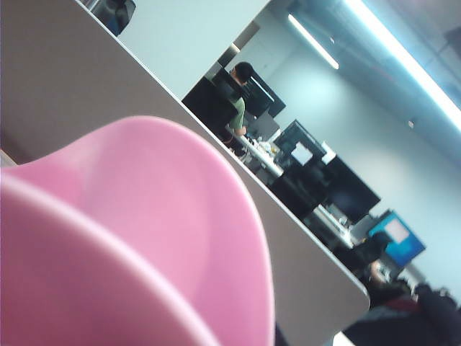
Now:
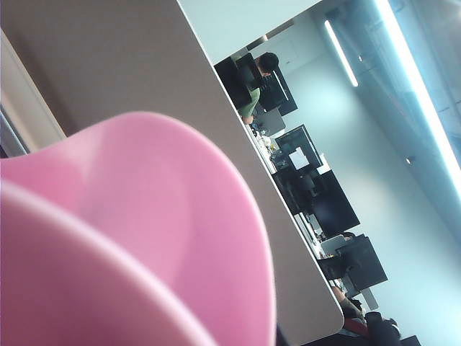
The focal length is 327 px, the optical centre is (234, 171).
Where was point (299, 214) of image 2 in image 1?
[318, 207]
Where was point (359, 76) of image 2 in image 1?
[338, 57]
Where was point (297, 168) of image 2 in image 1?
[302, 163]
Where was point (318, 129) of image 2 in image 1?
[313, 119]
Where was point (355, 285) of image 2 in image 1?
[396, 263]
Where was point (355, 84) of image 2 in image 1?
[336, 66]
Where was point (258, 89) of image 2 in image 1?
[241, 98]
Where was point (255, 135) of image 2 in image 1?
[252, 144]
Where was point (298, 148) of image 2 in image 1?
[298, 144]
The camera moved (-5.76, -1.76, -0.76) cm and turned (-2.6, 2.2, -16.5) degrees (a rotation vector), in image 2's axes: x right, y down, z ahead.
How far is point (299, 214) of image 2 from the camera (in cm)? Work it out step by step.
Match in image 1: (318, 207)
Lens distortion: small
Corrected for the turn = (318, 207) rotated by (2.6, -2.2, 16.5) degrees = (293, 212)
Shift in x = 293 - 299 = -6 px, too small to triangulate
Depth ≈ 323.2 cm
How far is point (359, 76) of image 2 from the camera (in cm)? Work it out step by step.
Match in image 1: (338, 57)
Lens distortion: small
Corrected for the turn = (338, 57) rotated by (2.6, -2.2, 16.5) degrees = (356, 75)
Shift in x = 356 - 359 = -3 px, too small to triangulate
Depth ≈ 496.1 cm
